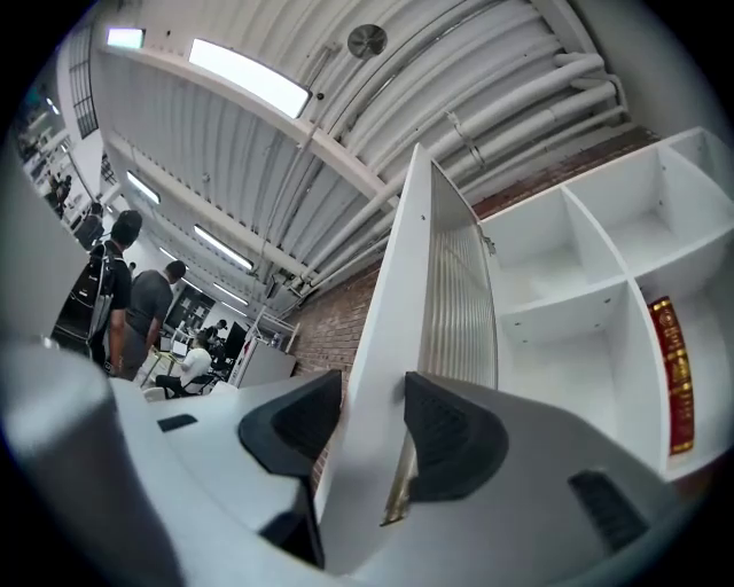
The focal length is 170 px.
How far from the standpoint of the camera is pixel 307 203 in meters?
1.786

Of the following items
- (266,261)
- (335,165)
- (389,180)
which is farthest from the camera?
(266,261)

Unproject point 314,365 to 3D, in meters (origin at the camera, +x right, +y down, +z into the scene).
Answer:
(-0.550, 0.773, 1.574)

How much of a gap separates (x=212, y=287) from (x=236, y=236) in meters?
2.980

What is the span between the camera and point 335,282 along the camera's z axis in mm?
2376

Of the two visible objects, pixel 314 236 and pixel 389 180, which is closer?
pixel 389 180

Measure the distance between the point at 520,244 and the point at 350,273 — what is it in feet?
5.758

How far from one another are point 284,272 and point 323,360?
92.31 inches

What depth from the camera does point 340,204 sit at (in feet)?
5.583

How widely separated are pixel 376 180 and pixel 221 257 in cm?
407.6

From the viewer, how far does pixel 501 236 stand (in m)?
0.459

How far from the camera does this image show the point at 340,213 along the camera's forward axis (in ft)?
5.923

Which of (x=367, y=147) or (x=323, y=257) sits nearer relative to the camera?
(x=367, y=147)

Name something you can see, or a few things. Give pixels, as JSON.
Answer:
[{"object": "door", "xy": [401, 287]}]

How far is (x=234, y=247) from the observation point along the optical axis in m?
2.815

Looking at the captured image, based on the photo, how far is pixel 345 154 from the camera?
1.177 m

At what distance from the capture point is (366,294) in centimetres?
151.8

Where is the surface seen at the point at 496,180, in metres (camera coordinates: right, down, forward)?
(0.762, -0.646, 0.818)
